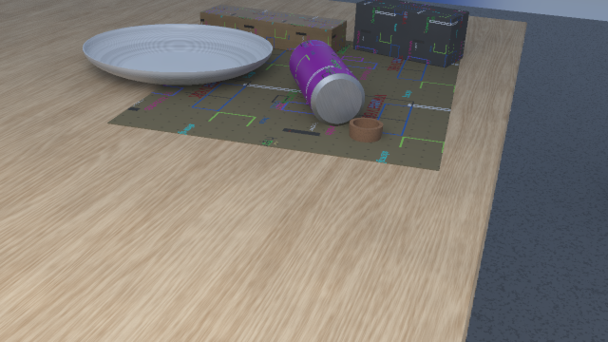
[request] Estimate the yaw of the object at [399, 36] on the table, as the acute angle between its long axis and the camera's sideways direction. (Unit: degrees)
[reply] 32
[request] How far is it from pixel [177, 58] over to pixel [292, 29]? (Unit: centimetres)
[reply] 15.6
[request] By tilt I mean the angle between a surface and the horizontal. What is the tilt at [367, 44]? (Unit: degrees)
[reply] 90
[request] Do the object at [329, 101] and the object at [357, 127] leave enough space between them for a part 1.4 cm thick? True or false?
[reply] False
